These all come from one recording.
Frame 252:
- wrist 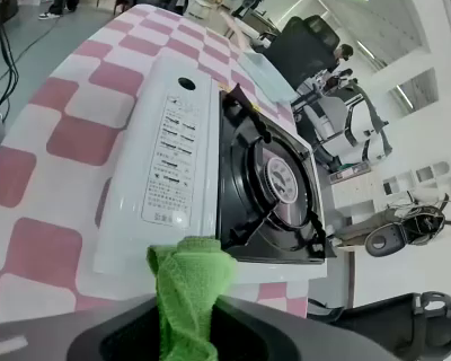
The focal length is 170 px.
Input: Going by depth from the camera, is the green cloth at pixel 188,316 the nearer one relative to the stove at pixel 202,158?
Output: yes
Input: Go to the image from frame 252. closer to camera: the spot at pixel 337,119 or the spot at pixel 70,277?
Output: Closer: the spot at pixel 70,277
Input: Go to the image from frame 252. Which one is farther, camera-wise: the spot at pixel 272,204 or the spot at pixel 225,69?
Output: The spot at pixel 225,69 is more distant.
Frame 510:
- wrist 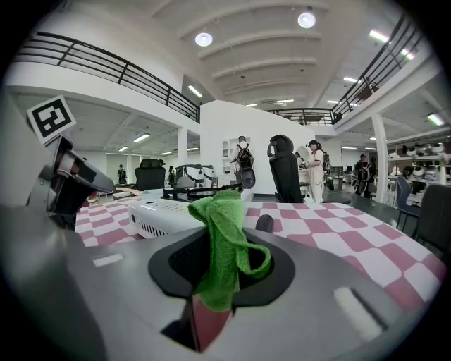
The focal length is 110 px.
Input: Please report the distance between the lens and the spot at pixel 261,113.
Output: Close to 301 cm.
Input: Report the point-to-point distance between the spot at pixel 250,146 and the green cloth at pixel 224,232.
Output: Around 339 cm.
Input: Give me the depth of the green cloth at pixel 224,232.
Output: 7 cm.
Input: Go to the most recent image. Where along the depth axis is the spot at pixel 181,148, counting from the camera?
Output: It's about 321 cm away.
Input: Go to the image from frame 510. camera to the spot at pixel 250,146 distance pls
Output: It's 321 cm away.
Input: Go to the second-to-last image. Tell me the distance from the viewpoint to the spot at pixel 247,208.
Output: Close to 17 cm.
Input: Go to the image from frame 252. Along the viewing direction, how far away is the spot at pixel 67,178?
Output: Roughly 15 cm from the viewpoint.
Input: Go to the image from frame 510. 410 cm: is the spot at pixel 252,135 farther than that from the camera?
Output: no
